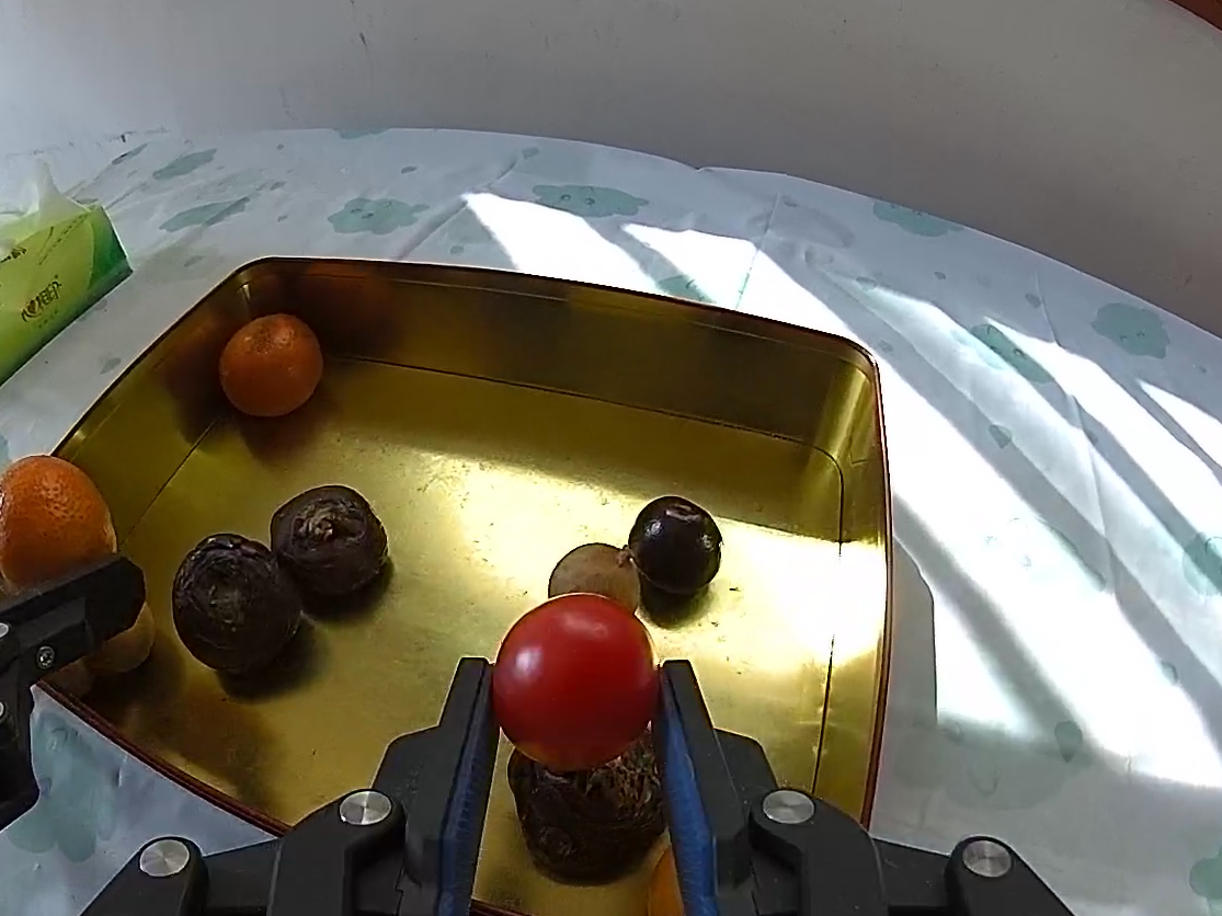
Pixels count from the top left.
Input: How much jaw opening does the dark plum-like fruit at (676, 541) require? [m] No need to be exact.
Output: I'd say 0.03 m.
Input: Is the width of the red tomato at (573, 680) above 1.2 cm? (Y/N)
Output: Y
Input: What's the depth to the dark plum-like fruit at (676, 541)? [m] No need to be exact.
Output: The depth is 0.18 m.
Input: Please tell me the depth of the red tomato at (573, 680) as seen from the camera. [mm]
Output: Maybe 103 mm.
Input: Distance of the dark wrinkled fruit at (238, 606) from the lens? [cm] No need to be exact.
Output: 16 cm.
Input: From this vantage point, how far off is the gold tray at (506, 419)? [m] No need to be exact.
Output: It's roughly 0.24 m from the lens.
